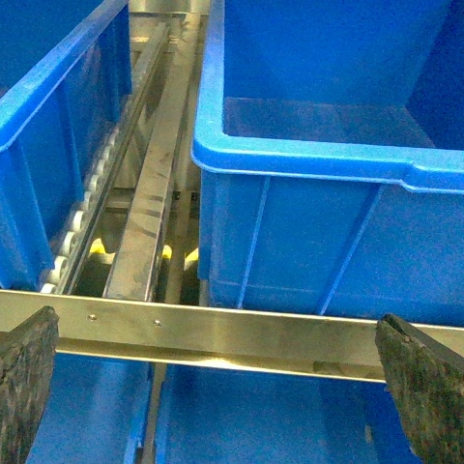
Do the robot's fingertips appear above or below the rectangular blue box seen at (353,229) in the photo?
In the photo, the robot's fingertips are below the rectangular blue box seen at (353,229).
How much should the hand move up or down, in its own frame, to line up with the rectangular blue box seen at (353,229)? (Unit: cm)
The TCP, moving up or down in the gripper's own frame to center on the rectangular blue box seen at (353,229), needs to go 4.5 centimeters down.
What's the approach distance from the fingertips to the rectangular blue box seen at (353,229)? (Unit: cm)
The forward distance from the fingertips along the approach axis to the rectangular blue box seen at (353,229) is 13.1 centimeters.
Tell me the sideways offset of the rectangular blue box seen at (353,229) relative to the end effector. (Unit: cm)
The lateral shift required before the jaws line up with the rectangular blue box seen at (353,229) is 10.0 centimeters right.
